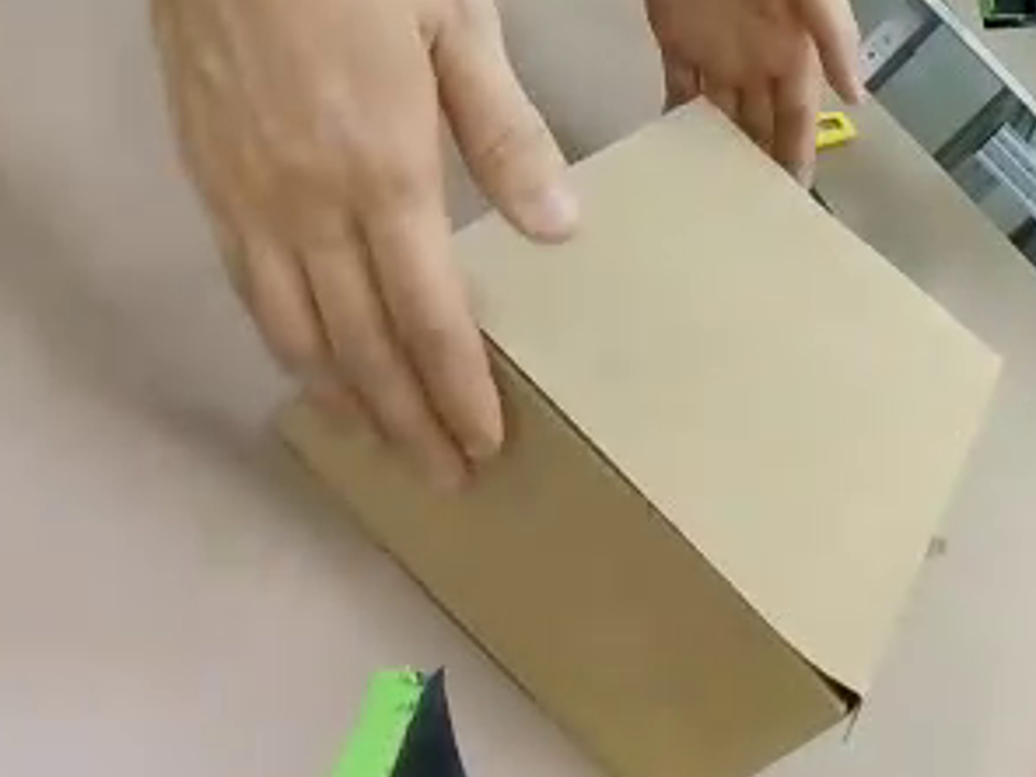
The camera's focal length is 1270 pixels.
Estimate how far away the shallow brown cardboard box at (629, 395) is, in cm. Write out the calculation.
True span: about 18.0 cm
Opposite edges: (463, 233), (883, 644)
Span in the image = sqrt((883 - 463)^2 + (644 - 233)^2) = 588 px
Distance from the camera = focal length * true span / span in the image = 1270 * 18.0 / 588 = 38.9 cm
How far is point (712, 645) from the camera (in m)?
0.36
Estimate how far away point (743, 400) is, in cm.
41.7
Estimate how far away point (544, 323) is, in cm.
37.4
